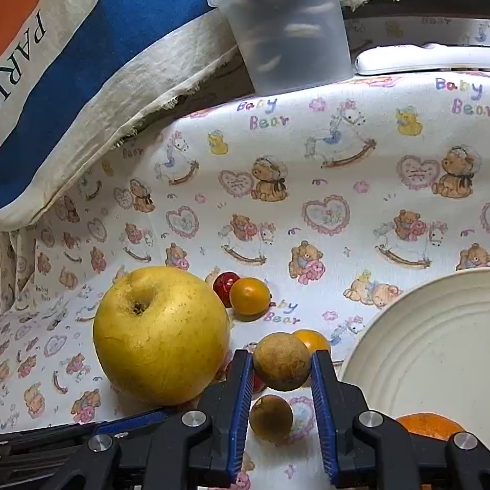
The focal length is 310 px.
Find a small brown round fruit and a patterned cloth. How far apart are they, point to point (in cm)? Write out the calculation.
Small brown round fruit: at (280, 356), depth ≈ 11.6 cm
Patterned cloth: at (430, 183), depth ≈ 18.5 cm
Gap across the image ≈ 13.6 cm
Depth gap = 18.5 - 11.6 = 6.9 cm
Total distance = √(gap across the image² + depth gap²) = √(13.6² + 6.9²) = 15.3 cm
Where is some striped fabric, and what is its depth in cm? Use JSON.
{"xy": [138, 26], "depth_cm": 15.1}
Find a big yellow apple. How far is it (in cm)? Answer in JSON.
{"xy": [160, 324], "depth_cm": 15.2}
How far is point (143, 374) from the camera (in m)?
0.149
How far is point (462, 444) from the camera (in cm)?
6.3
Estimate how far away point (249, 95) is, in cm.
22.4
